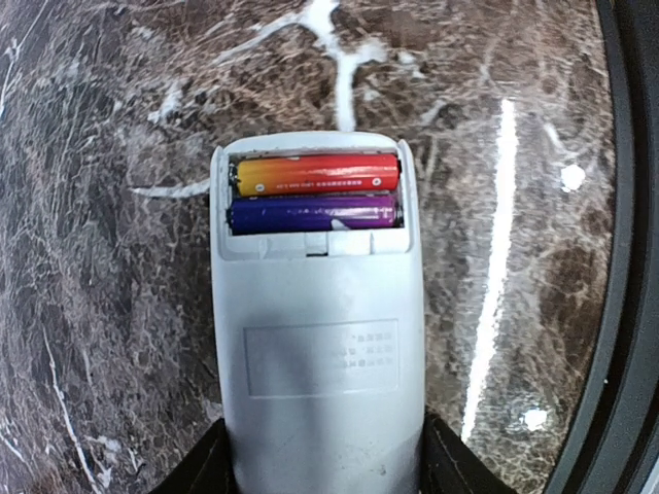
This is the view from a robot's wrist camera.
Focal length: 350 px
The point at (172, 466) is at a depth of 12.8 cm.
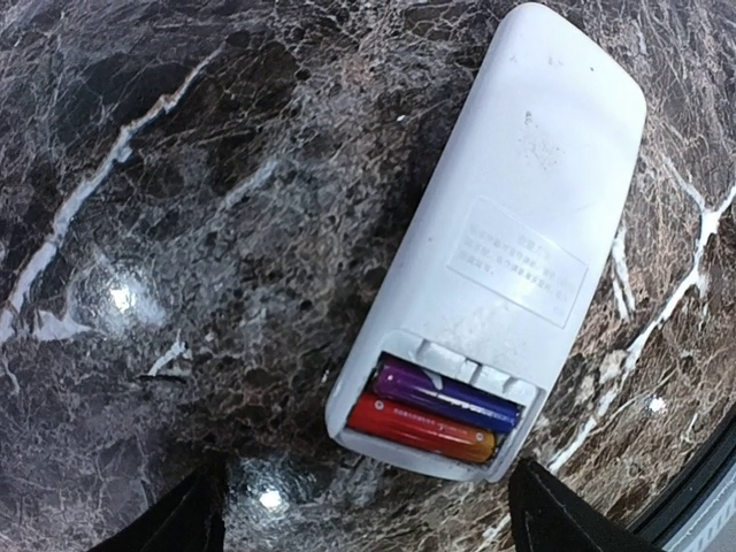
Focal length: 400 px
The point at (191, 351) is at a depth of 9.3 cm.
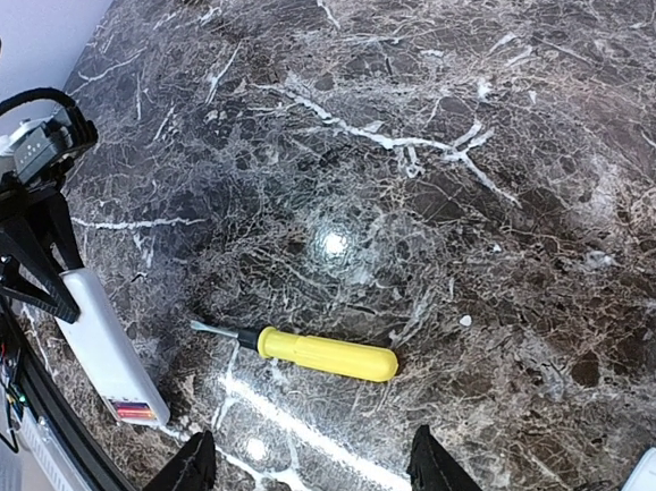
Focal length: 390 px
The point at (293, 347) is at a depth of 21.2 cm.
